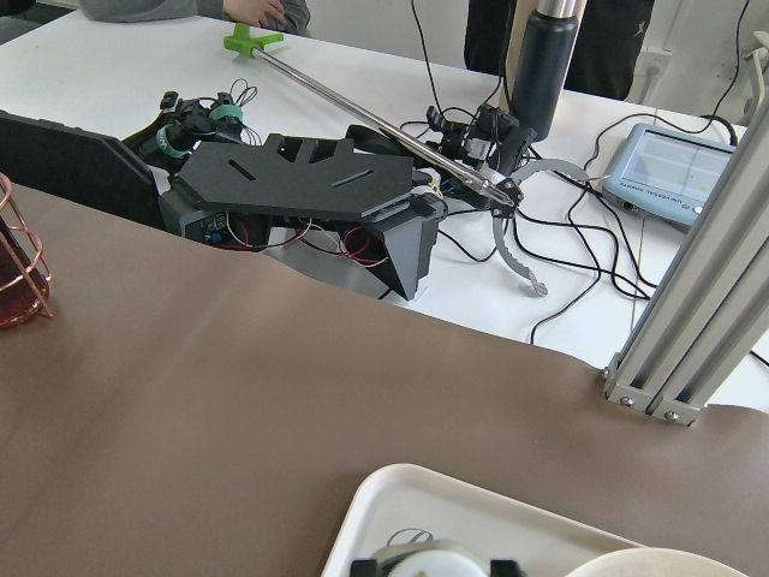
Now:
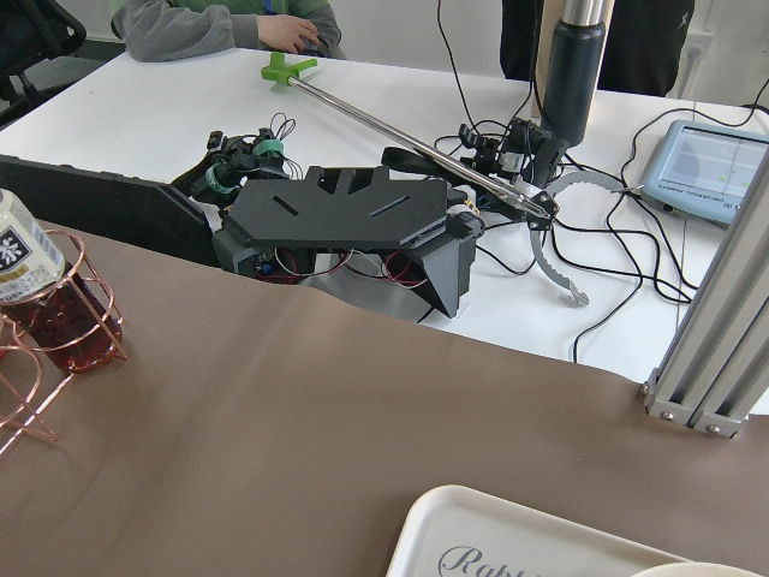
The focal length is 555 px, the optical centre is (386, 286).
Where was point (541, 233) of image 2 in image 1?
[503, 221]
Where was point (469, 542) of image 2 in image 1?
[419, 524]
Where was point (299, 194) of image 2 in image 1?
[257, 159]
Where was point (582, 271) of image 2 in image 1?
[541, 262]
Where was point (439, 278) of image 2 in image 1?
[399, 256]
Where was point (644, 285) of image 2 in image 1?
[602, 279]
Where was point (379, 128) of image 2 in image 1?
[344, 105]
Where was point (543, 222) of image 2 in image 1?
[507, 210]
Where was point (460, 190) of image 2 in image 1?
[425, 172]
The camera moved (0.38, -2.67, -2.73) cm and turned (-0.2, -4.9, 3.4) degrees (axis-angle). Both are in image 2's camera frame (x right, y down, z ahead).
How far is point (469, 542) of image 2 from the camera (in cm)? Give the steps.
Match in image 1: (419, 524)
Lens distortion: small
Corrected for the turn = (419, 524) rotated by (0.2, 4.9, -3.4) degrees = (481, 520)
Parallax in y = 520 - 542 = -22 px
Pixels from centre = 520 - 286 = 234 px
Depth = (focal length * move down - pixels from centre * move ahead) / parallax = (555 * (-2.67) - 234 * (-2.73)) / (-22) = (-1481.85 - (-638.82)) / (-22) = -843.03 / (-22) = 38.3 cm
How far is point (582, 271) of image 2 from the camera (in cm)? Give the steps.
Match in image 1: (541, 262)
Lens distortion: small
Corrected for the turn = (541, 262) rotated by (0.2, 4.9, -3.4) degrees = (592, 249)
Parallax in y = 249 - 271 = -22 px
Pixels from centre = 249 - 286 = -37 px
Depth = (focal length * move down - pixels from centre * move ahead) / parallax = (555 * (-2.67) - (-37) * (-2.73)) / (-22) = (-1481.85 - 101.01) / (-22) = -1582.86 / (-22) = 71.9 cm
